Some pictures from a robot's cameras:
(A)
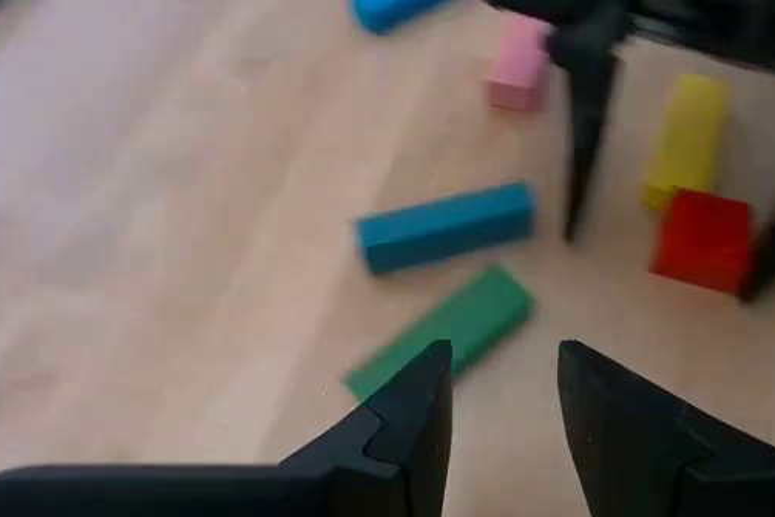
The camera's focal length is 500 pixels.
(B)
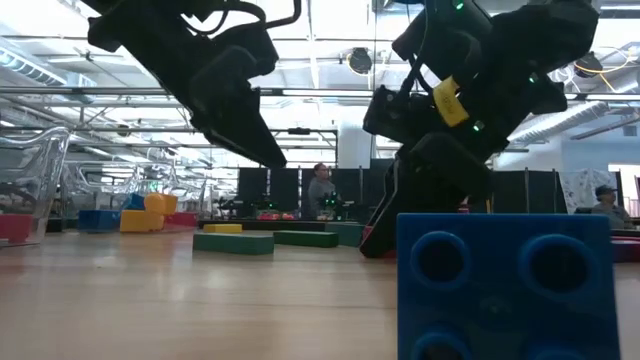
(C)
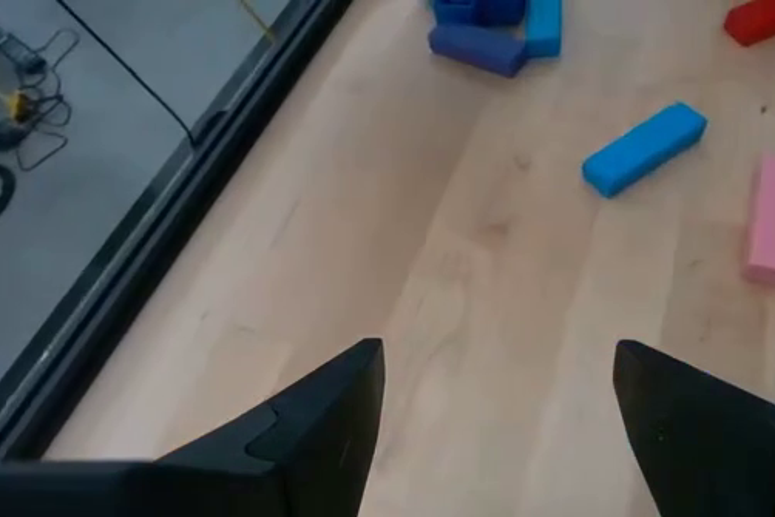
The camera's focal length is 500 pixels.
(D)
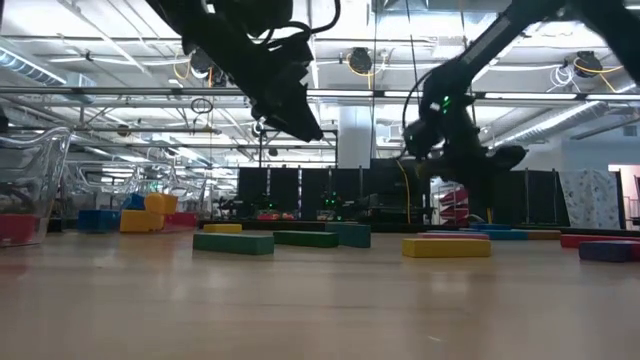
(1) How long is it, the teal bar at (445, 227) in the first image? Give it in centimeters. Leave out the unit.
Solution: 7.1
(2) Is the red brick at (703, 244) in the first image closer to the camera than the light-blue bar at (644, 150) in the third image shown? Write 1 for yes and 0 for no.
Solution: 1
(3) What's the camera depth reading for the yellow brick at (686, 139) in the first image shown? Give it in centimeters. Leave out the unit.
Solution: 22.4
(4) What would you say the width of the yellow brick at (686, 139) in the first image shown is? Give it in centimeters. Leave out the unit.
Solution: 2.7
